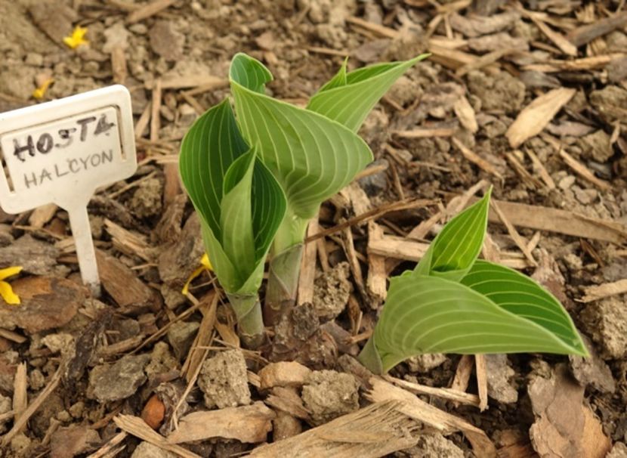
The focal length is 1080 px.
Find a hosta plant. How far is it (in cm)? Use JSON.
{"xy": [273, 176], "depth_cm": 39.2}
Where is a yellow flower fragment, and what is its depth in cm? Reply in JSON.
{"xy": [197, 272], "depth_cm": 47.9}
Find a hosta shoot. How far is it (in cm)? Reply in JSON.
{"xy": [307, 151], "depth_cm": 39.3}
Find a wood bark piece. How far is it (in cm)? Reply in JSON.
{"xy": [226, 425], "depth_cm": 42.8}
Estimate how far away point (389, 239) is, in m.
0.502
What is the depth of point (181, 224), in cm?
50.2
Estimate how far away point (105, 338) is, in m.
0.458
